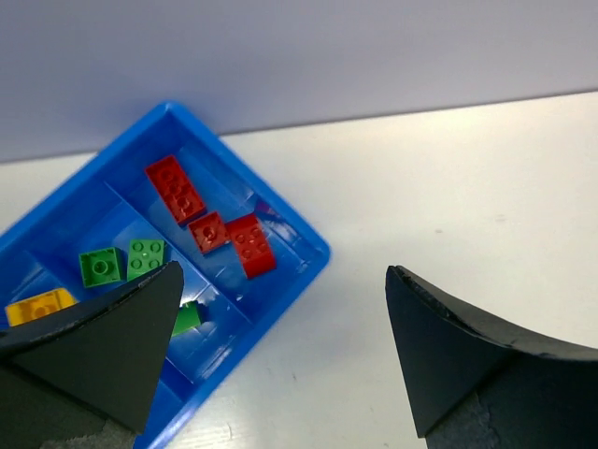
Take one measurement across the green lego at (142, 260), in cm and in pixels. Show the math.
Physical span: about 3.2 cm
Opposite edges: (128, 260), (163, 260)
Apparent span = 163 - 128 = 35 px
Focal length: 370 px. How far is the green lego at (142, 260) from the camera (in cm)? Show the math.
Depth = focal length * physical span / apparent span = 370 * 3.2 / 35 = 33.8 cm
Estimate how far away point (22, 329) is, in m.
0.080
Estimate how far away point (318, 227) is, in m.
0.397
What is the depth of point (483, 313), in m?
0.093
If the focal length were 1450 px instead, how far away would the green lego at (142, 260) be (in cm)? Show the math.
Depth = focal length * physical span / apparent span = 1450 * 3.2 / 35 = 132.6 cm
